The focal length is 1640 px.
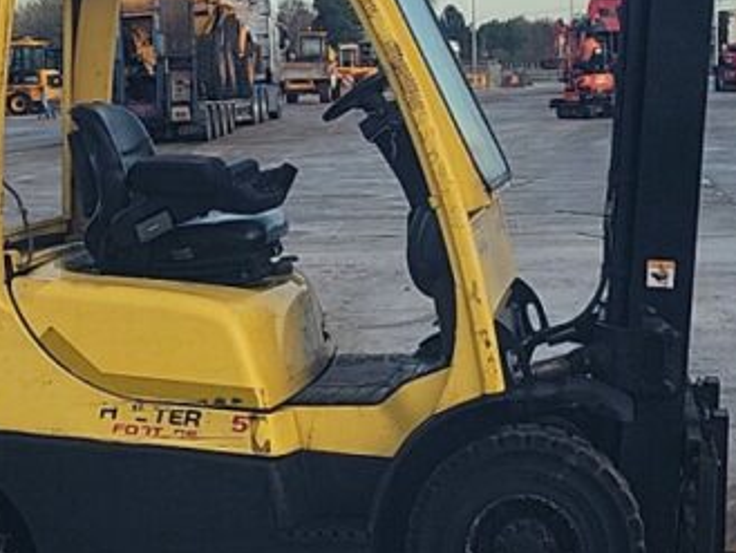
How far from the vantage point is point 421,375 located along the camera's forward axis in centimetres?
493

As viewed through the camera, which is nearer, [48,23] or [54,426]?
[54,426]

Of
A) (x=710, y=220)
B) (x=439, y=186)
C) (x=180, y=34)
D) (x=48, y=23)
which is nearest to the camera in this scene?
(x=439, y=186)

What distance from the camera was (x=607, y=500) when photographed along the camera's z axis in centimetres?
466

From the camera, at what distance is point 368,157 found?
30857 mm

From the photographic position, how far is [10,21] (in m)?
4.90

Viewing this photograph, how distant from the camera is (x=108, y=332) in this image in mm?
4864

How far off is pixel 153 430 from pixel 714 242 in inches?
460

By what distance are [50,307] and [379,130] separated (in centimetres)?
111

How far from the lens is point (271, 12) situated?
51850 mm

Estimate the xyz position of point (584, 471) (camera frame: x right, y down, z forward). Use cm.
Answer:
(61, 55, 466)

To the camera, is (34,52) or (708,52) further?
(34,52)

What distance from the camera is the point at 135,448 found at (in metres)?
4.91

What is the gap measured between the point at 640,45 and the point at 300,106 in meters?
57.4

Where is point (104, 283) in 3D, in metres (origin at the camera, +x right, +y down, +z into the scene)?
(-0.79, 0.02, 4.94)

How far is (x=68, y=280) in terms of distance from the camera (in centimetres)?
495

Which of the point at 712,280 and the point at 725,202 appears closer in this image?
the point at 712,280

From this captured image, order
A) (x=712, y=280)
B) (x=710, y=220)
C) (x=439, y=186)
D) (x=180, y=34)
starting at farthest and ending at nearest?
(x=180, y=34)
(x=710, y=220)
(x=712, y=280)
(x=439, y=186)

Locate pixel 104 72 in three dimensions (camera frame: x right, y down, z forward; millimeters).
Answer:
(-942, -727, 5859)

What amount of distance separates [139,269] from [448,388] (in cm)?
102

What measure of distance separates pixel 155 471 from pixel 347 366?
35.5 inches

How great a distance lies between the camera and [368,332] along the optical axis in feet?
36.7

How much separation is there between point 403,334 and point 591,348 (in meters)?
5.93
